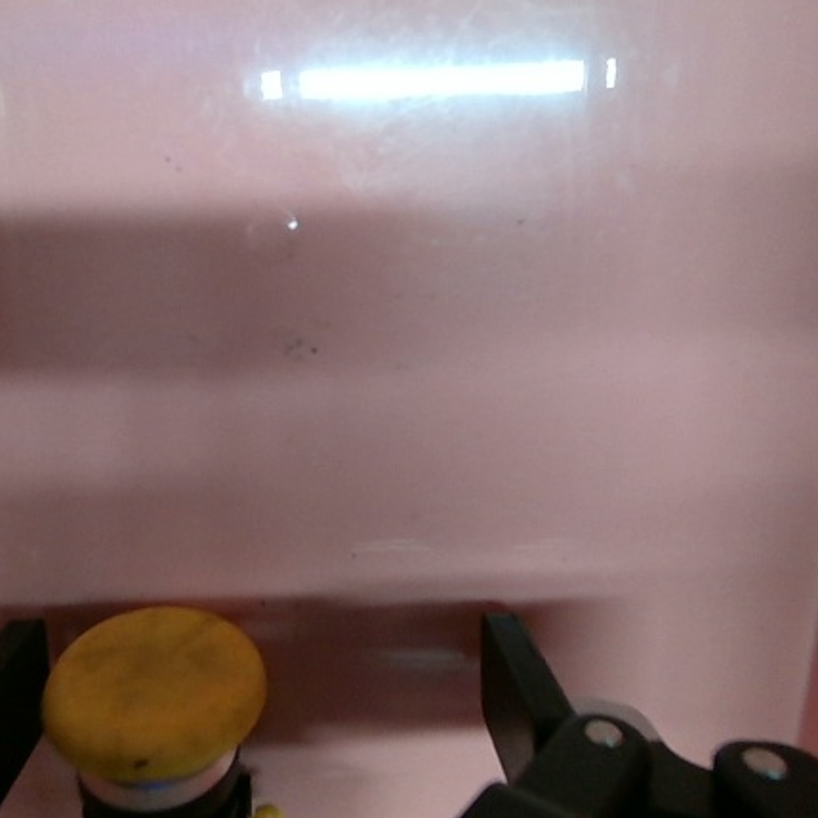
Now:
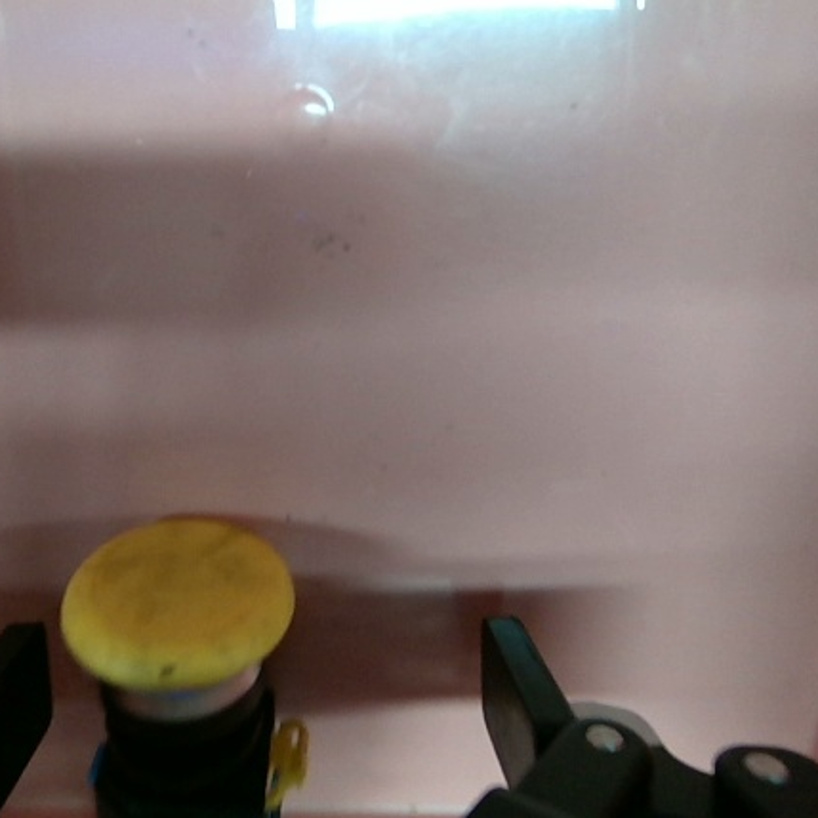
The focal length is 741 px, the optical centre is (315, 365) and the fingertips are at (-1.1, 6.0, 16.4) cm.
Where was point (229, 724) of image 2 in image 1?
[203, 812]
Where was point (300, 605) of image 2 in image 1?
[279, 669]
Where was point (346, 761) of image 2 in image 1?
out of view
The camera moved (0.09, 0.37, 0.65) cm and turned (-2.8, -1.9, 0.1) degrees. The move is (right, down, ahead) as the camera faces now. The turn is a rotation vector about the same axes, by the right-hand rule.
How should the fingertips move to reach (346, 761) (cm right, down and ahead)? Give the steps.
In image 1: out of view, so can't triangulate
Depth ≈ 16.0 cm
Right of the camera = (x − centre x) × depth / focal length = (346 − 315) × 16.0 / 741 = 0.7 cm
Down from the camera = (y − centre y) × depth / focal length = (761 − 365) × 16.0 / 741 = 8.6 cm
Offset = (right, down, depth) − fingertips = (0.7, 8.6, 16.0) − (-1.1, 6.0, 16.4) = (1.8, 2.6, -0.4) cm
Between the fingers? no
